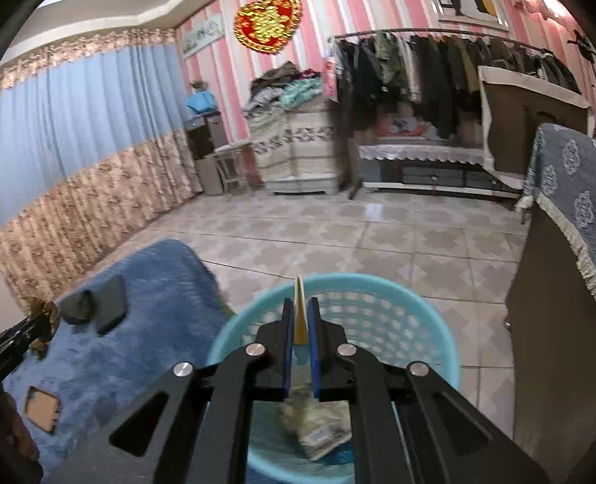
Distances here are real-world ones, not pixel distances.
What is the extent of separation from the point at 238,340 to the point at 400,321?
0.200 meters

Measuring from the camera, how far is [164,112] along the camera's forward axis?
7.422 feet

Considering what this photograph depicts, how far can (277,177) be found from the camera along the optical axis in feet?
6.917

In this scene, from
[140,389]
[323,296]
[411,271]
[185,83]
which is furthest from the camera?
[185,83]

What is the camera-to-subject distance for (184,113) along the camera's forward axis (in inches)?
98.85

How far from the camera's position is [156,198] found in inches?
97.23

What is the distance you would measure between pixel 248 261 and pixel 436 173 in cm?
152.2

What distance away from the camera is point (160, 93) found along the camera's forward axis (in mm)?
2133

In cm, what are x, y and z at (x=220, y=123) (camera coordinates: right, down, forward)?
(-96.1, -145.6, 253.3)

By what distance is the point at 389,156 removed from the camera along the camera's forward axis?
5.443 ft

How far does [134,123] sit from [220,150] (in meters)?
1.184

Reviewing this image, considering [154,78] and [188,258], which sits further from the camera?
[154,78]

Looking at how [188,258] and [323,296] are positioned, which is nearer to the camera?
[323,296]

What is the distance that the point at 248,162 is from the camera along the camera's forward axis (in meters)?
2.570

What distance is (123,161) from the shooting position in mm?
1991

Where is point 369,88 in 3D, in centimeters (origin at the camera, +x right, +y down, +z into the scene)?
(49.5, -106.7, 132.7)

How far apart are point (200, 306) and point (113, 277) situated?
23.9 centimetres

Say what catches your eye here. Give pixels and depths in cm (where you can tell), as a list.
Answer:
- dark wooden cabinet (546,336)
- thin white paper card (298,313)
- basket (375,297): 28.7 cm
